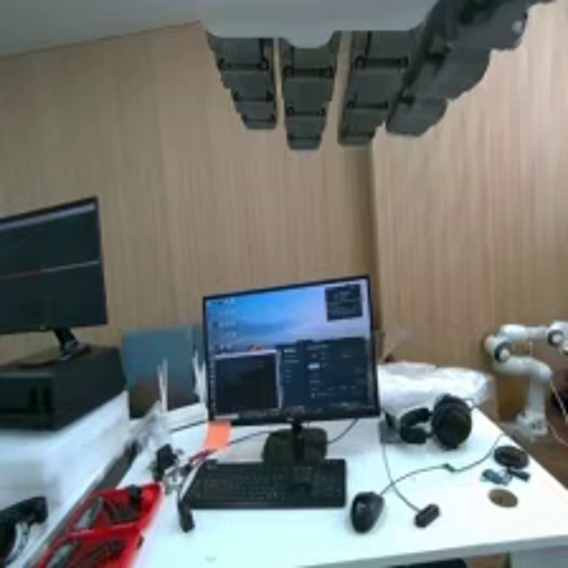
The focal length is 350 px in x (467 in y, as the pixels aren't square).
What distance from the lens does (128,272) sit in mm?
2844

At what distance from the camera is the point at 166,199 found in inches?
110.08

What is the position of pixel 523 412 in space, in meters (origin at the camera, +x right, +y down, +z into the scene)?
(1.725, 0.713, 2.519)

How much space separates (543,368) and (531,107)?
4.628 feet

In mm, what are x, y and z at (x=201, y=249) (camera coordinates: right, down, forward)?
(-694, -201, 2802)

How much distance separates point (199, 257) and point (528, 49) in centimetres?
270.8

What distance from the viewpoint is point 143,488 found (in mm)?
964

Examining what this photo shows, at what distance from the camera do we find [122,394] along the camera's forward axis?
1330 millimetres

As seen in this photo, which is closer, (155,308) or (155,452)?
(155,452)

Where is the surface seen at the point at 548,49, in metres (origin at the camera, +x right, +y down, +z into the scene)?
(1.879, -1.266, 2.484)

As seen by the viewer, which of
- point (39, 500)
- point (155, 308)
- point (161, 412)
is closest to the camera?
point (39, 500)

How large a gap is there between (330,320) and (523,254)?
2.238 meters

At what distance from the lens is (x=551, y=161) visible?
8.322 ft

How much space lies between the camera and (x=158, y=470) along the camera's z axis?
107.9cm

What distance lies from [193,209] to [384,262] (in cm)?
151.5

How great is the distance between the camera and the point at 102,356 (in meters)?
1.246

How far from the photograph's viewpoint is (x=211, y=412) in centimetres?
113.1

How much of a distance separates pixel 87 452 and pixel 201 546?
22.06 inches

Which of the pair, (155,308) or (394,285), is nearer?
(394,285)

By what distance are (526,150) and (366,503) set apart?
2.580 meters

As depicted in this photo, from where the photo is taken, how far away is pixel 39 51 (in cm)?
273.4

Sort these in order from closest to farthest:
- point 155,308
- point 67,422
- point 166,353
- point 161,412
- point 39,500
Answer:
point 39,500
point 67,422
point 161,412
point 166,353
point 155,308

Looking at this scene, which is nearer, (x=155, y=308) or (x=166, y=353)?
(x=166, y=353)
